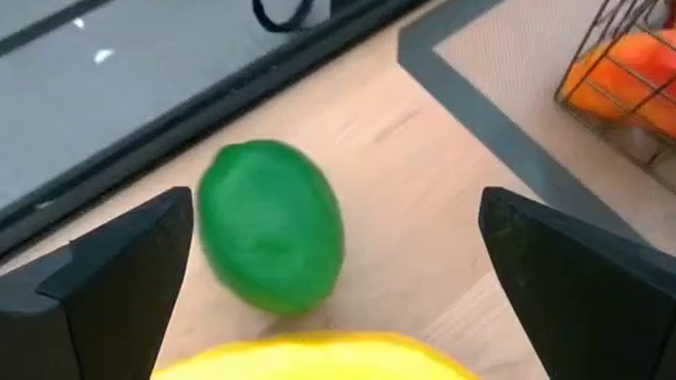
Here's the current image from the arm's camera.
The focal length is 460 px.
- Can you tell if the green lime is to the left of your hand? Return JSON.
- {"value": true}
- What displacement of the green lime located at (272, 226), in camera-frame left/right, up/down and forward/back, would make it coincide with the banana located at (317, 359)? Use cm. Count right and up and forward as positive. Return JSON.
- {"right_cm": 1.9, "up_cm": -5.5, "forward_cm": -0.3}
